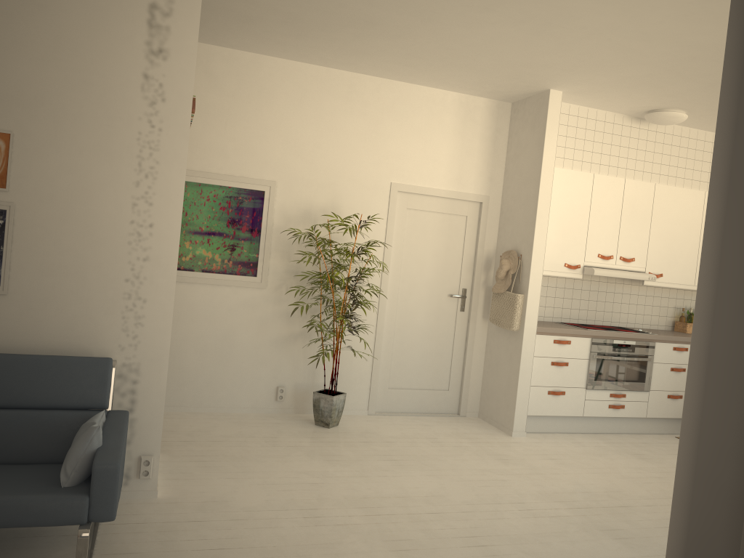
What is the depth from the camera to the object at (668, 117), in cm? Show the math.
Edge pixels: (644, 117), (687, 117)
True size across the view: about 38.2 cm
Size in the image = 687 - 644 = 43 px
Focal length: about 640 px
Depth = focal length * true size / size in the image = 640 * 38.2 / 43 = 568.6 cm
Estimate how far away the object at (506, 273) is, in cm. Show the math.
Edge pixels: (513, 249), (501, 292)
True size across the view: about 38.9 cm
Size in the image = sqrt((513 - 501)^2 + (292 - 249)^2) = 45 px
Depth = focal length * true size / size in the image = 640 * 38.9 / 45 = 553.2 cm
